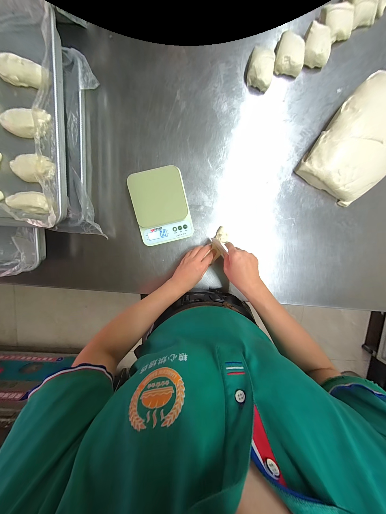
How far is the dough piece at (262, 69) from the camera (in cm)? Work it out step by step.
Endpoints: (265, 47), (255, 89)
Real span ≈ 11.3 cm
Apparent span = √((265 - 255)² + (89 - 47)²) = 43 px
Focal length ≈ 160 px
Distance = focal length · real span / apparent span = 160 · 11.3 / 43 = 42.0 cm
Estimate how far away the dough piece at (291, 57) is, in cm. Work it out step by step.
Endpoints: (292, 32), (286, 76)
Real span ≈ 11.5 cm
Apparent span = √((292 - 286)² + (76 - 32)²) = 44 px
Distance = focal length · real span / apparent span = 160 · 11.5 / 44 = 41.8 cm
